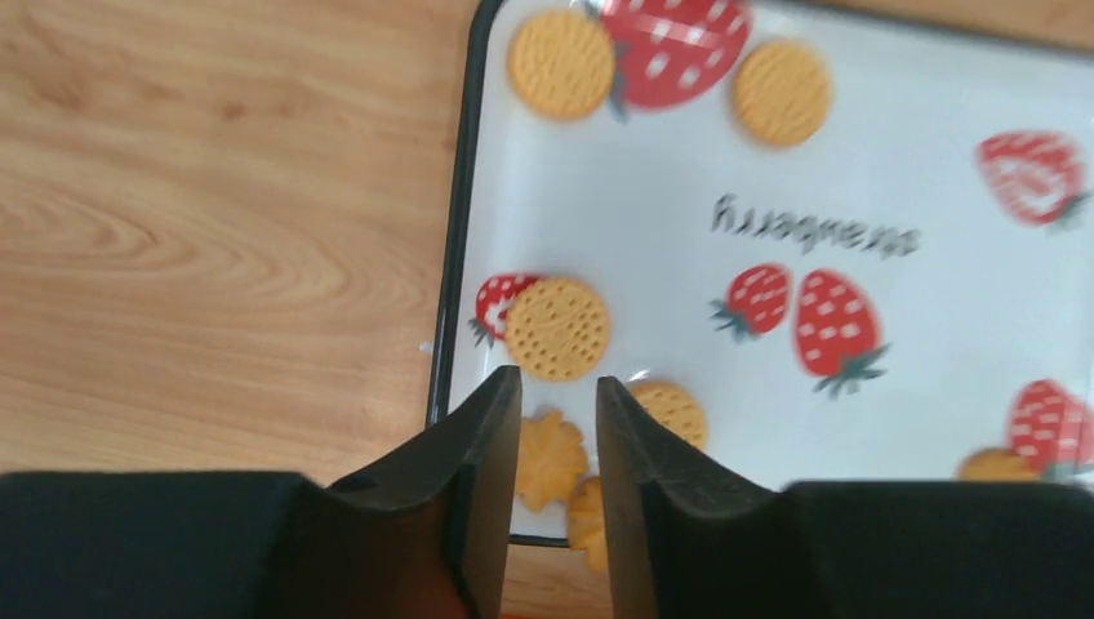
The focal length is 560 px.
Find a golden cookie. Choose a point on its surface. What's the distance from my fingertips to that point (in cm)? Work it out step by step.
Where the fingertips would meet: pixel (554, 385), depth ≈ 14.9 cm
Golden cookie: pixel (560, 48), depth ≈ 25.4 cm
Forward = object depth − fingertip depth = 25.4 − 14.9 = 10.5 cm
Right of the fingertips ≈ 0.2 cm
Down from the fingertips ≈ -14.1 cm
Distance = √(forward² + right² + down²) = √(10.5² + 0.2² + (-14.1)²) = 17.6 cm
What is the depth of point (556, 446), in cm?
25.9
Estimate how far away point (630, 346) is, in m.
0.267
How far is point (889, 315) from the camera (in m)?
0.283
